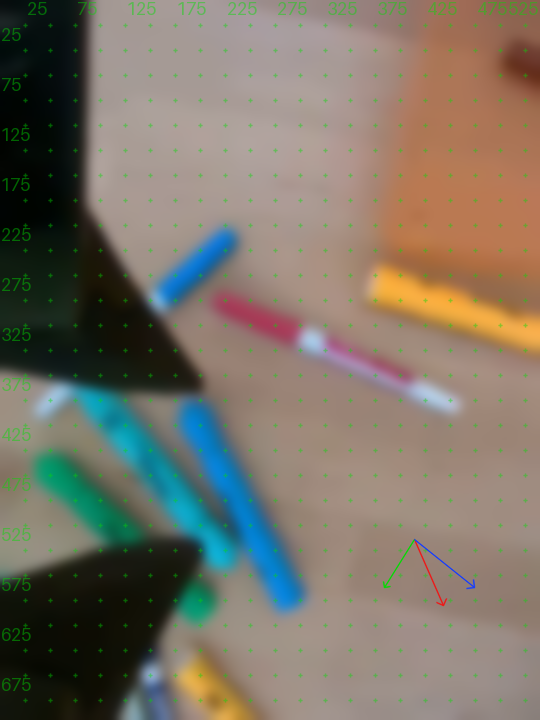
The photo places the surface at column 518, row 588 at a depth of 0.259 meters.
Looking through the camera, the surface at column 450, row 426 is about 0.252 meters away.
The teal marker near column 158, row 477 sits 0.238 meters from the camera.
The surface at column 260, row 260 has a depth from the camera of 0.246 meters.
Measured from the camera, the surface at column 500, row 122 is 0.240 meters away.
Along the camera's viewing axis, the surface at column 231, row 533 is 0.255 meters out.
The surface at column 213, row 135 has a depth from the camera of 0.242 meters.
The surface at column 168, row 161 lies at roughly 0.242 meters from the camera.
